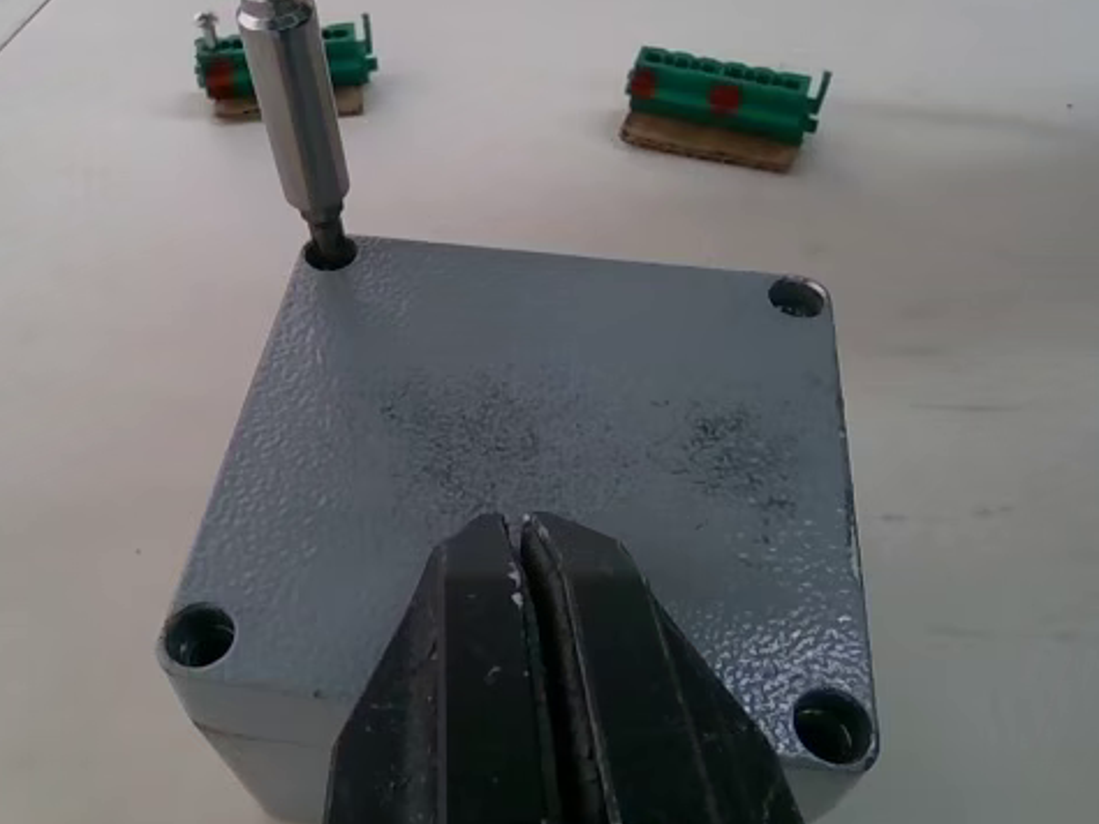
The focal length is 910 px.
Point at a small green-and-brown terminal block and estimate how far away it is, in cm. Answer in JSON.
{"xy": [718, 109], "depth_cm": 22.2}
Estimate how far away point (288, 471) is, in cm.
10.9
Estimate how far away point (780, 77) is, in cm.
21.8
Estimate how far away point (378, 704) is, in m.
0.074
